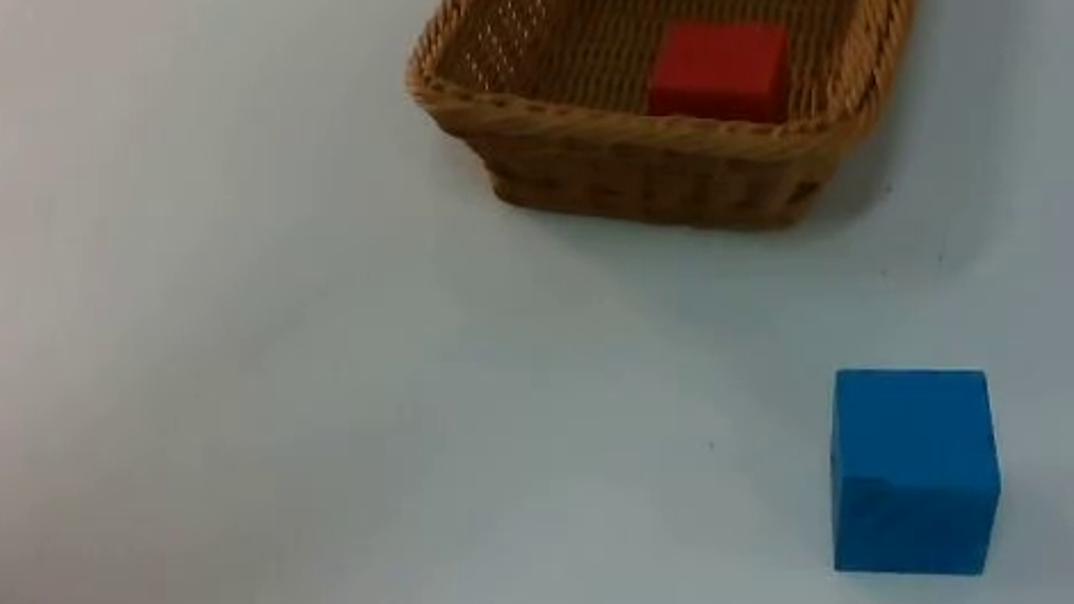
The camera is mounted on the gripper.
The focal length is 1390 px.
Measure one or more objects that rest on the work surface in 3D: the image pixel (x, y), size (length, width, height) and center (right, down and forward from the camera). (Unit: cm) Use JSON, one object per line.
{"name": "blue cube", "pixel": [917, 477], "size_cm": [5.0, 4.8, 4.9], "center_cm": [12.2, 5.9, 45.3]}

